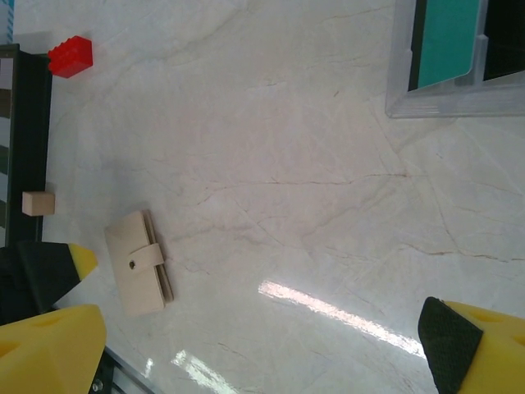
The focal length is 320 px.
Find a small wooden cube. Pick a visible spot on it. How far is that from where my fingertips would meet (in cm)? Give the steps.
Where the fingertips would meet: pixel (263, 319), depth ≈ 9.3 cm
Small wooden cube: pixel (38, 203), depth ≈ 44.8 cm
Forward = object depth − fingertip depth = 44.8 − 9.3 = 35.5 cm
Right of the fingertips ≈ -31.1 cm
Down from the fingertips ≈ -2.8 cm
Distance = √(forward² + right² + down²) = √(35.5² + (-31.1)² + (-2.8)²) = 47.3 cm
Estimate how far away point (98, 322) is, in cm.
9.1
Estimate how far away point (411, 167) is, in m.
0.209
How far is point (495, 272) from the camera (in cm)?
18.7
